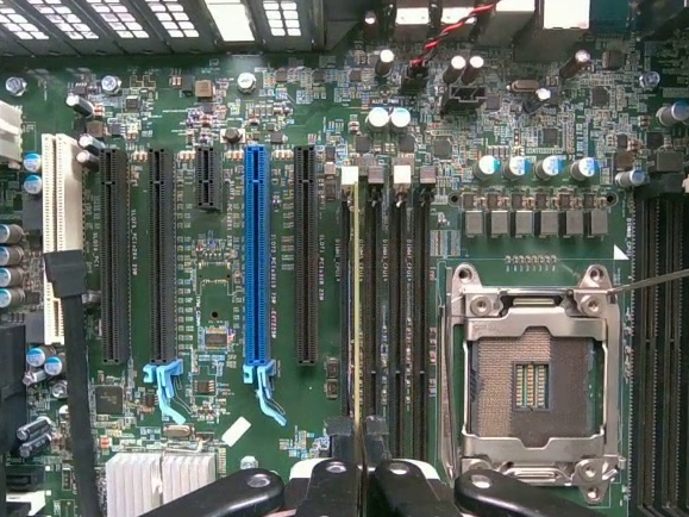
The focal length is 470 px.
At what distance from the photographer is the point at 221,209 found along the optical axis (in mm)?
195

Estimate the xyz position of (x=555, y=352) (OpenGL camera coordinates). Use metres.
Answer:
(0.089, -0.040, -0.199)

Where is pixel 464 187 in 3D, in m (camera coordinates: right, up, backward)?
(0.051, 0.030, -0.202)

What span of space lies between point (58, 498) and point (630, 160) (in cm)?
28.9

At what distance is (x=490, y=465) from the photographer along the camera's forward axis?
19.6cm

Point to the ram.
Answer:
(356,305)

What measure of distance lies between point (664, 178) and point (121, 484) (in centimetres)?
25.2

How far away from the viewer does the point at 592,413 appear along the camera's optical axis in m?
0.199

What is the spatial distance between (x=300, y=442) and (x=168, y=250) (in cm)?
10.0

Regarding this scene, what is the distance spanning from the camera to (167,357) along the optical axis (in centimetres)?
19.3

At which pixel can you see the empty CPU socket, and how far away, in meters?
(533, 365), 0.199 meters

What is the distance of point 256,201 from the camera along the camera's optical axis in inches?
7.61

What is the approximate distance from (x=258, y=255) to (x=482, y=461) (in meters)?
0.128

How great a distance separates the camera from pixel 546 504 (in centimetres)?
9.2

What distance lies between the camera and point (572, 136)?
0.203 meters

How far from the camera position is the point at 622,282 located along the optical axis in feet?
0.664
